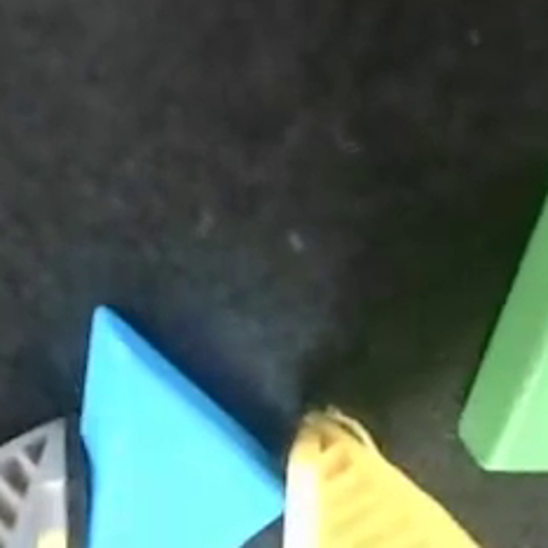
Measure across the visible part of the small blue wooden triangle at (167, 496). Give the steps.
Physical span ≈ 2.1 cm
Endpoints: (88, 487), (281, 509)
Span in pixels = √((281 - 88)² + (509 - 487)²) = 194 px
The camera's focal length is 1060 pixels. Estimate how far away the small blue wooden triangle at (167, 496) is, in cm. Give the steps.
Distance from the camera = focal length × physical span / span in pixels = 1060 × 2.1 / 194 = 11.5 cm
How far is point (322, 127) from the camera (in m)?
0.097
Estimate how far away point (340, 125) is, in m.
0.097
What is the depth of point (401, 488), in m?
0.109
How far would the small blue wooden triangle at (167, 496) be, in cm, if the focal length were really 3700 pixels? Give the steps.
Distance from the camera = focal length × physical span / span in pixels = 3700 × 2.1 / 194 = 40.1 cm
